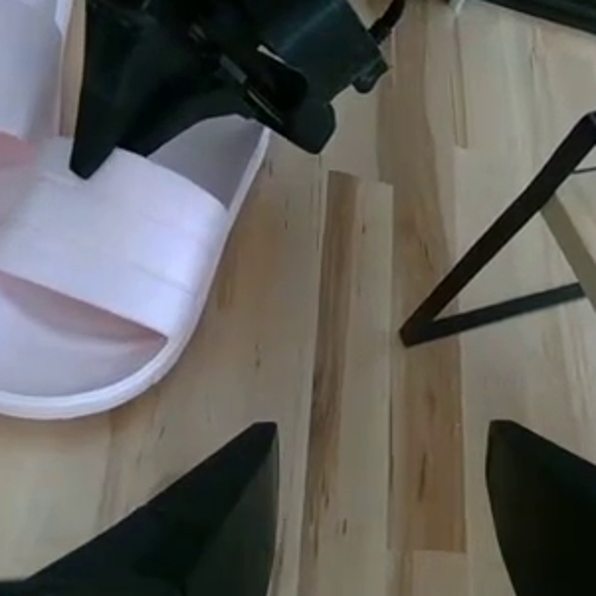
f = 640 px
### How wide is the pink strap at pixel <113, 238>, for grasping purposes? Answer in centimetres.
9.0 cm.

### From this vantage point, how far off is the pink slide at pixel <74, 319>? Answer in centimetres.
30.7 cm.

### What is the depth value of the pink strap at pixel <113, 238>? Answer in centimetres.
29.1 cm.

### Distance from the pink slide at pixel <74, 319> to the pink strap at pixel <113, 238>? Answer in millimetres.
47 mm.

